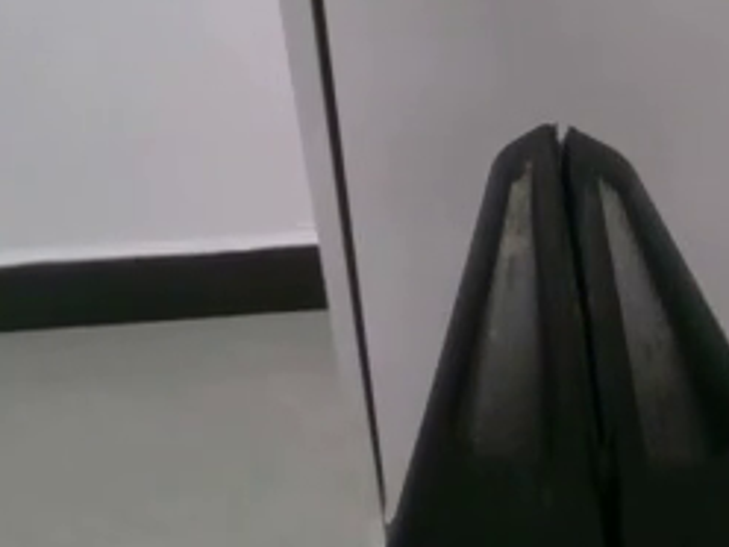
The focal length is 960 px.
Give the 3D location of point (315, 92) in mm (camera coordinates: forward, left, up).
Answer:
(255, 12, 48)

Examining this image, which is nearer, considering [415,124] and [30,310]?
[415,124]

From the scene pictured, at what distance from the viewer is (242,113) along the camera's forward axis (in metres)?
0.577

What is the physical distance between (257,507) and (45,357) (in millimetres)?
192

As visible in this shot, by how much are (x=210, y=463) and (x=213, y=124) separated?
0.695ft

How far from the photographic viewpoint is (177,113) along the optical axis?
1.895ft

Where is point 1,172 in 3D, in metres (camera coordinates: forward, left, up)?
(0.611, 0.218, 0.063)

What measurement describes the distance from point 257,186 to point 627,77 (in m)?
0.387

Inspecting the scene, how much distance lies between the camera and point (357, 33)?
9.58 inches

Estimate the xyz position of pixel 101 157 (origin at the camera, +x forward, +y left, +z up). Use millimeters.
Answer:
(603, 157, 72)

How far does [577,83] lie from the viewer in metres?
0.259

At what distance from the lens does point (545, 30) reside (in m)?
0.246

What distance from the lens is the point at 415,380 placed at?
0.355m

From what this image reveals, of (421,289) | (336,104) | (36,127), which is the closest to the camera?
(336,104)

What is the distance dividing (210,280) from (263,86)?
163 millimetres

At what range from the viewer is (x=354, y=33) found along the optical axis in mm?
243

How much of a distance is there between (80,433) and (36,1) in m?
0.278

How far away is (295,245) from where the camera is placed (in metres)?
0.651

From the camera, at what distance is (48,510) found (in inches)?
24.44

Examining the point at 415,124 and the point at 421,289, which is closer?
the point at 415,124

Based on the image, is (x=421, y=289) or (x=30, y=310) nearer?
(x=421, y=289)

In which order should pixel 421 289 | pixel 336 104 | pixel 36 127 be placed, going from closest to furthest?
1. pixel 336 104
2. pixel 421 289
3. pixel 36 127

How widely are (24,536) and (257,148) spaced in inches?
10.58
